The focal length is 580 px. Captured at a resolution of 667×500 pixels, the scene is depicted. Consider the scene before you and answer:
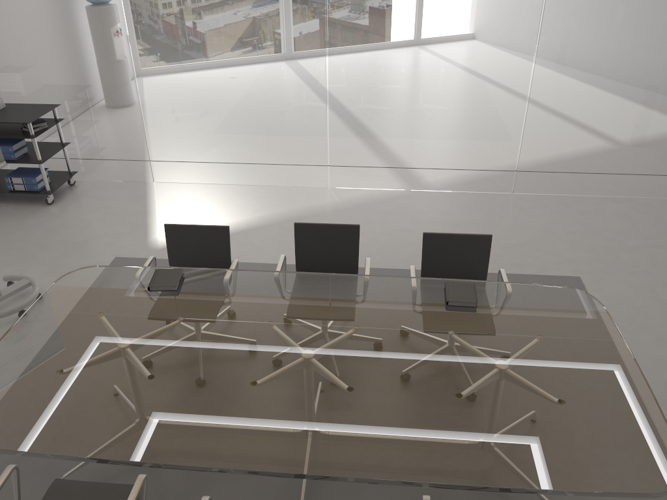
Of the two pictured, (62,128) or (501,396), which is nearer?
(501,396)

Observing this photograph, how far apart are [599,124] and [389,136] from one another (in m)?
1.97

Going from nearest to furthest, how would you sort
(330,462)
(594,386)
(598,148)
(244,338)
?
(330,462) → (594,386) → (244,338) → (598,148)

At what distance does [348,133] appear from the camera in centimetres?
571

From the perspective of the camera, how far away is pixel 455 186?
19.3ft

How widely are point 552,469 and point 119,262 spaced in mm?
3762

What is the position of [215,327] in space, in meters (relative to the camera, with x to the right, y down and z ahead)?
(-0.59, 0.39, 2.90)

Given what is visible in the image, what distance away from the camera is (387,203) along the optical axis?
5707 millimetres

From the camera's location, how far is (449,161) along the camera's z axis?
5760mm

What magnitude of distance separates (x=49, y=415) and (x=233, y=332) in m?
0.87

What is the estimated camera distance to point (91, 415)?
2.41 m

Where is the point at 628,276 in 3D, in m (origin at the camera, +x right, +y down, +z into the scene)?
(2.34, 0.21, 4.57)

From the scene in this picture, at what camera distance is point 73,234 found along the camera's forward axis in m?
5.23

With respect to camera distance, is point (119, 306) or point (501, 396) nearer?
point (501, 396)

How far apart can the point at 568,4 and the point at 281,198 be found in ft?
10.2

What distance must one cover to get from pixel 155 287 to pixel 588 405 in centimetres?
223

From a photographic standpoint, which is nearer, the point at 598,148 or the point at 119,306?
the point at 119,306

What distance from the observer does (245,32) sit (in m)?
5.30

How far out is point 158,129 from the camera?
5.87 metres

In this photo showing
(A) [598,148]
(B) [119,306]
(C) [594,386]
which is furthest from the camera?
(A) [598,148]

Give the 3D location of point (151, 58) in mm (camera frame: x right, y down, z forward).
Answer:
(-1735, -1821, 5503)

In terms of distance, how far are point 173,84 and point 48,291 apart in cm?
304

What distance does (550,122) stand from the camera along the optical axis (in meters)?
5.47
